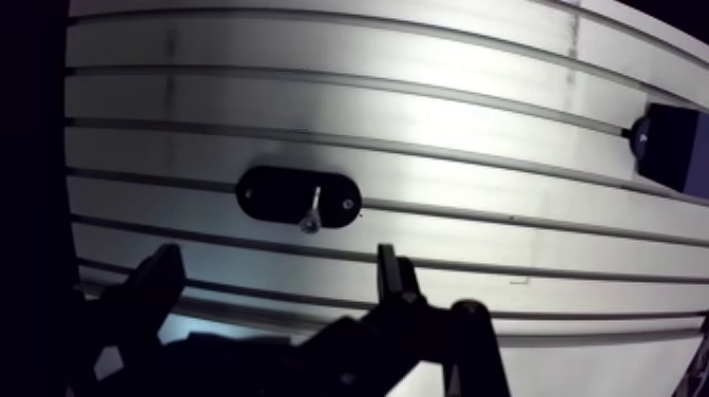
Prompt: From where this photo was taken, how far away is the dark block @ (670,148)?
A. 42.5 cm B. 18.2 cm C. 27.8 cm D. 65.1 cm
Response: C

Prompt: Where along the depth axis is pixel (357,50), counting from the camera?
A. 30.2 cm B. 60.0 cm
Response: A

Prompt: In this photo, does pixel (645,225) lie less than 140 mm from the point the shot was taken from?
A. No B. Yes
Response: A

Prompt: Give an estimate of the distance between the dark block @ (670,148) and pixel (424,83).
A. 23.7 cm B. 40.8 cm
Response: A

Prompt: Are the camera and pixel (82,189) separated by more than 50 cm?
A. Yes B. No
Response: B

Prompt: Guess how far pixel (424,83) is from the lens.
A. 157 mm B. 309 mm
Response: B

